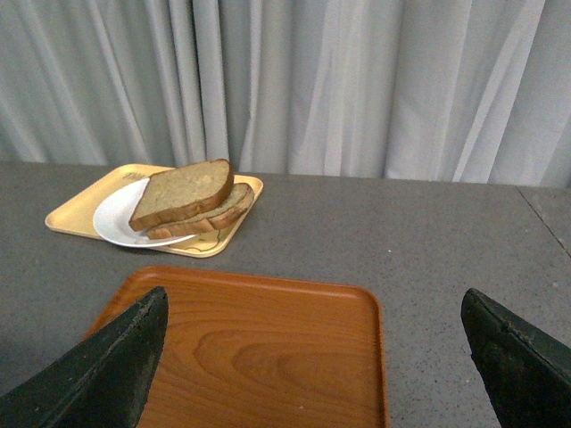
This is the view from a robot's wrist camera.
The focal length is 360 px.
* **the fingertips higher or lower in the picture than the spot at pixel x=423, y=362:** higher
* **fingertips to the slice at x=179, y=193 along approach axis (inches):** 14
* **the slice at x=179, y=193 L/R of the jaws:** left
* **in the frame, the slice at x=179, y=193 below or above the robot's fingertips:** above
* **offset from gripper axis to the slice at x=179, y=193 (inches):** left by 6, down by 6
